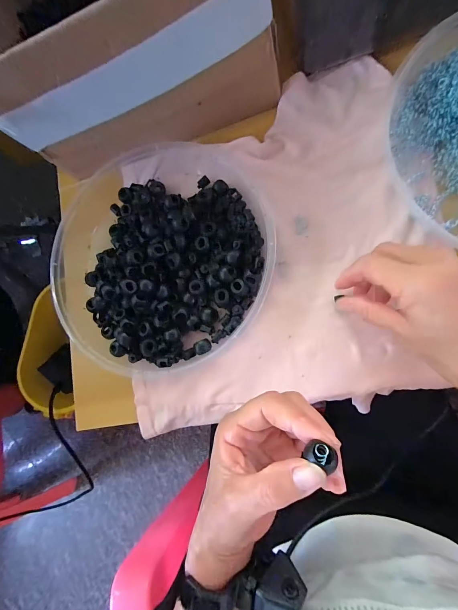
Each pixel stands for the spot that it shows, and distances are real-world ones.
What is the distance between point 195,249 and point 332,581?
1.023 feet

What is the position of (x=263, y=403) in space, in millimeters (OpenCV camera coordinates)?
(22, 62, 186)

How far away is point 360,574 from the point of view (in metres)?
0.243

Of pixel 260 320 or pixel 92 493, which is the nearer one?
pixel 260 320

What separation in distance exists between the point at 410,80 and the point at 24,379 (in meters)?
0.690

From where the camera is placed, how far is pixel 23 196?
1.054 m

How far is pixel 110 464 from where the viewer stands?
0.835 meters

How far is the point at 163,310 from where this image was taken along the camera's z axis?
0.972ft

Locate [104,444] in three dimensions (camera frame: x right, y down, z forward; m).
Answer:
(-0.372, 0.415, 0.876)

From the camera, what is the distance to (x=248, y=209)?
30.4cm

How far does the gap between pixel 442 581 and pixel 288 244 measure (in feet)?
0.988

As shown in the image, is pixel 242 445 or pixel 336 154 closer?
pixel 242 445

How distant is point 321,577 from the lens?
0.820 ft

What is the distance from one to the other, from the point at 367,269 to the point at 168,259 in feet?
0.605

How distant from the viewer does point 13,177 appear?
1.017 meters

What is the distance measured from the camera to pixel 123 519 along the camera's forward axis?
2.673ft

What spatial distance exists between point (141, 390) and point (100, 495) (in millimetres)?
731

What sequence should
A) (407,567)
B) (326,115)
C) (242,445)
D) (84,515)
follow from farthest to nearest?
(84,515), (326,115), (407,567), (242,445)

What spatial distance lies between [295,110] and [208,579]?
16.72 inches

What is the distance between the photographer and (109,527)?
815mm

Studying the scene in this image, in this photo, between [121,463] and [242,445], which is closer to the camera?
[242,445]

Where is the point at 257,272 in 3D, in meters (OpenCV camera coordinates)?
(0.027, -0.031, 0.281)

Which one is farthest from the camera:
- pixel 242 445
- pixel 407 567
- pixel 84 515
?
pixel 84 515
